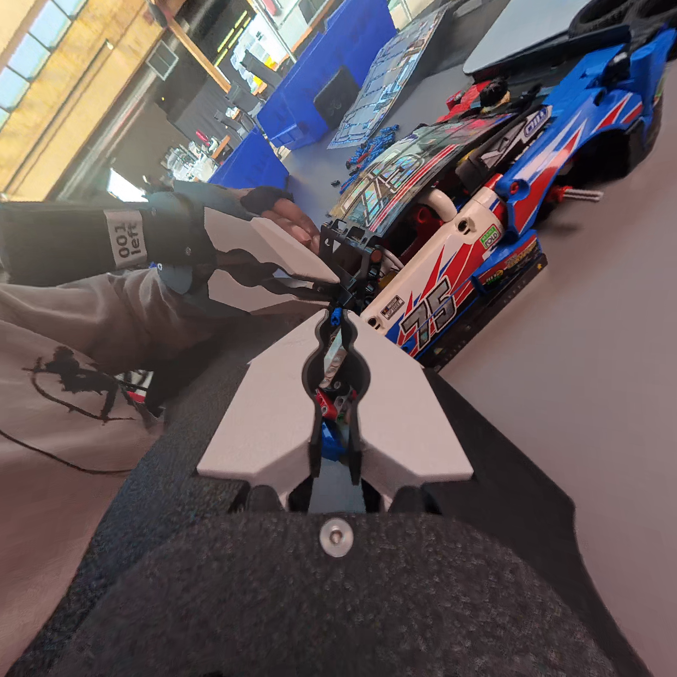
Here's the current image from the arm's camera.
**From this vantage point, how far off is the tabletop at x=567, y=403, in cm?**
11.5 cm.

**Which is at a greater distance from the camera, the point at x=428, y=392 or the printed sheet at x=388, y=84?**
The printed sheet at x=388, y=84.

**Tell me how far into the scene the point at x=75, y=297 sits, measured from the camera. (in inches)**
13.3 in.

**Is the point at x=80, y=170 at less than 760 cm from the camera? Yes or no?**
Yes.

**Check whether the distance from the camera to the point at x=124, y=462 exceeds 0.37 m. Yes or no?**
No.

